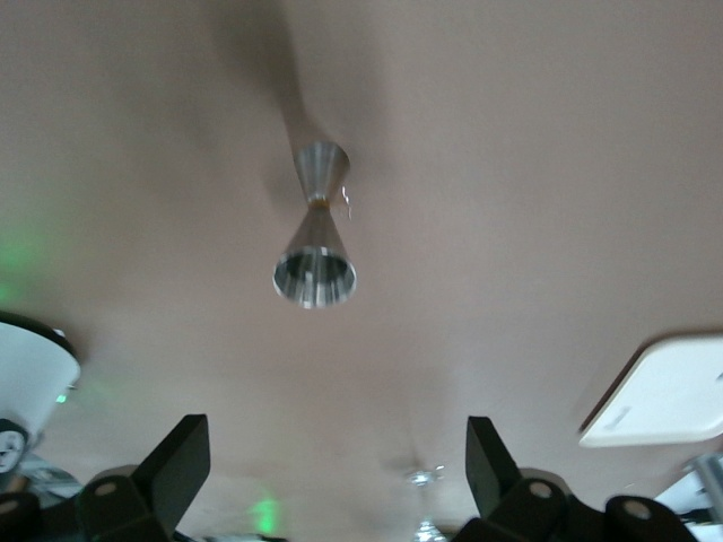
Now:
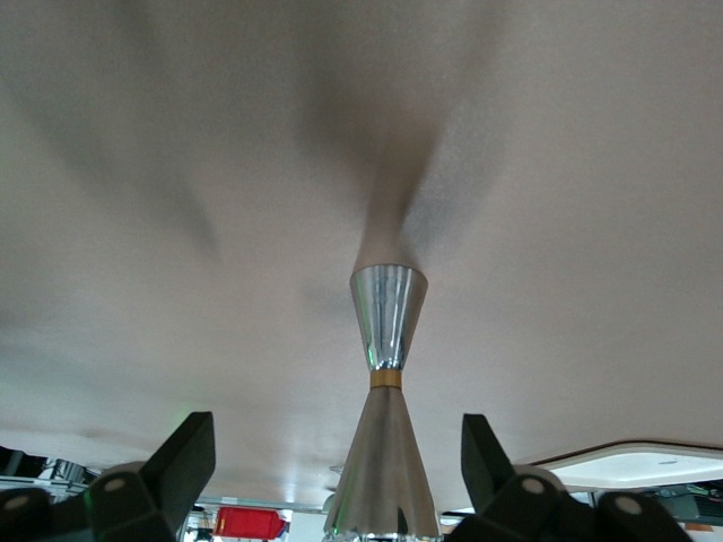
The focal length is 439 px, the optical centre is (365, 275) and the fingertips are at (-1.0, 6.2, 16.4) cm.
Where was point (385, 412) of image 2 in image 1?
[313, 215]
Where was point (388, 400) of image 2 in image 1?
[317, 213]
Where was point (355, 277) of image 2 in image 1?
[295, 158]
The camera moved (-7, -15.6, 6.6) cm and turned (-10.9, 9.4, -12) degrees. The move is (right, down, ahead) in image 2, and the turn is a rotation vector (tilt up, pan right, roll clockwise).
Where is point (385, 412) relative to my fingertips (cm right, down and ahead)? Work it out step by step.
Same point in image 1: (313, 215)
Lens distortion: small
With the camera's turn undone = (313, 215) rotated by (10.9, -9.4, 12) degrees = (258, 105)
Shift in y = 105 - 412 = -307 px
Pixels from centre = 105 - 275 = -170 px
Depth = (focal length × move down - pixels from centre × move ahead) / shift = (439 × (-15.6) - (-170) × 6.6) / (-307) = (-6848.4 - (-1122)) / (-307) = -5726.4 / (-307) = 18.7 cm
Right of the camera = (x - centre x) × depth / focal length = (385 - 365) × 18.7 / 439 = 0.9 cm
Down from the camera = (y - centre y) × depth / focal length = (412 - 275) × 18.7 / 439 = 5.8 cm
From the fingertips = (right, down, depth) - fingertips = (0.9, 5.8, 18.7) - (-1.0, 6.2, 16.4) = (1.9, -0.4, 2.3) cm
Between the fingers? no
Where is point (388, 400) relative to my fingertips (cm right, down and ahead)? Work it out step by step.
Same point in image 1: (317, 213)
Lens distortion: small
With the camera's turn undone = (317, 213) rotated by (10.9, -9.4, 12) degrees = (263, 104)
Shift in y = 104 - 400 = -296 px
Pixels from centre = 104 - 275 = -171 px
Depth = (focal length × move down - pixels from centre × move ahead) / shift = (439 × (-15.6) - (-171) × 6.6) / (-296) = (-6848.4 - (-1128.6)) / (-296) = -5719.8 / (-296) = 19.3 cm
Right of the camera = (x - centre x) × depth / focal length = (388 - 365) × 19.3 / 439 = 1.0 cm
Down from the camera = (y - centre y) × depth / focal length = (400 - 275) × 19.3 / 439 = 5.5 cm
From the fingertips = (right, down, depth) - fingertips = (1.0, 5.5, 19.3) - (-1.0, 6.2, 16.4) = (2.0, -0.7, 2.9) cm
Between the fingers? no
